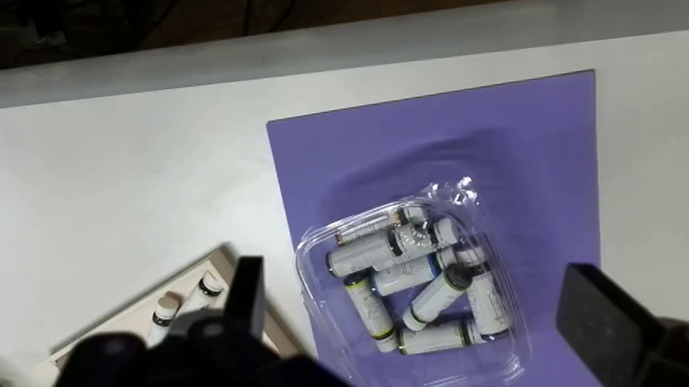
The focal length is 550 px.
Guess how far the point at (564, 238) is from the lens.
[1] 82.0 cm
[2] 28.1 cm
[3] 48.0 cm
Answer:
3
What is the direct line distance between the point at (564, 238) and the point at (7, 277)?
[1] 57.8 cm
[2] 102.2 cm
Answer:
1
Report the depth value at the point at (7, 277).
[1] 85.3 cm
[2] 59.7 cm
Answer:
2
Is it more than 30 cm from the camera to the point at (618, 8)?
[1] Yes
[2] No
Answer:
1
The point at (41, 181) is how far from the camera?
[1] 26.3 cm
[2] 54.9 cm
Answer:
2
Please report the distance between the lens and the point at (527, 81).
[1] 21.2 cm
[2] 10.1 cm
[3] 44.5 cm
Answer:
3
